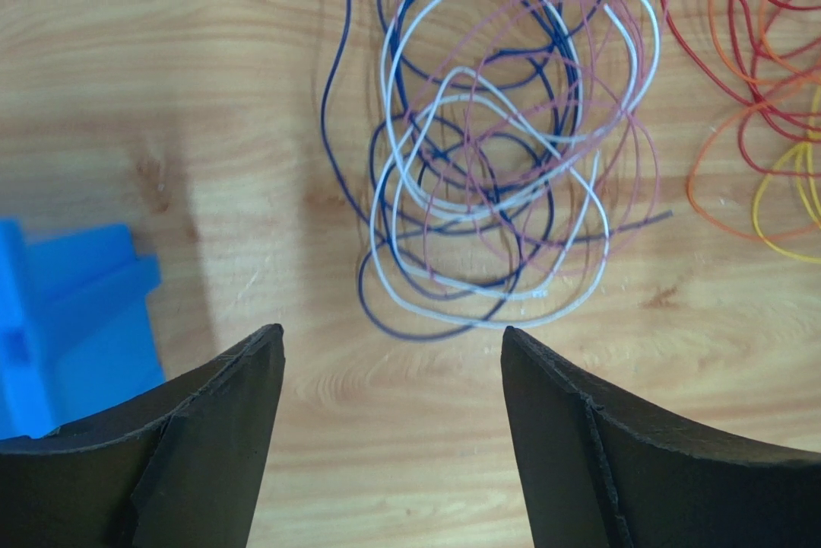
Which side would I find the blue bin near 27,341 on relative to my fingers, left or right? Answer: left
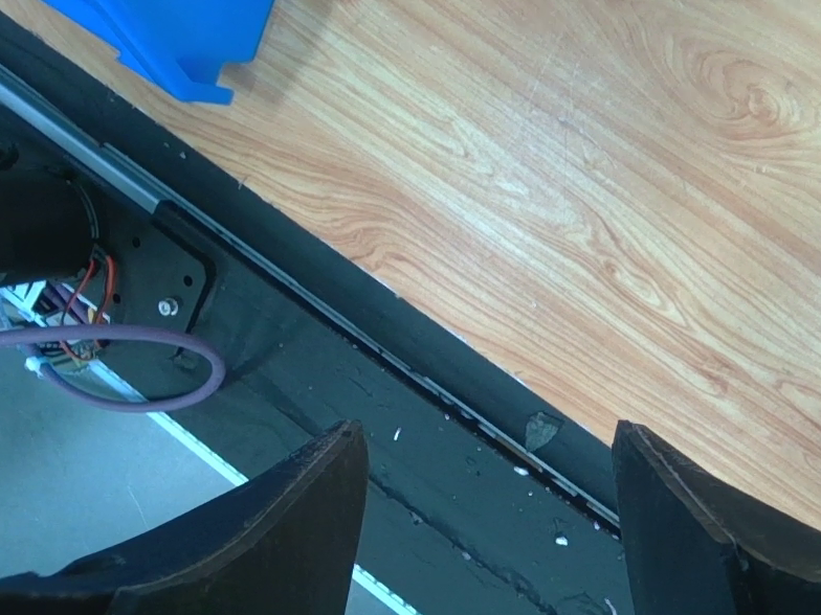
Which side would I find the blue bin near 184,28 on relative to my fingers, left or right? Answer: left
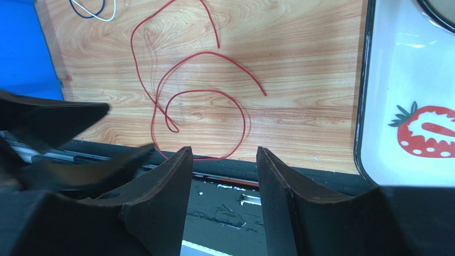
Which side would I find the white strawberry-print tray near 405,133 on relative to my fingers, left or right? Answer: right
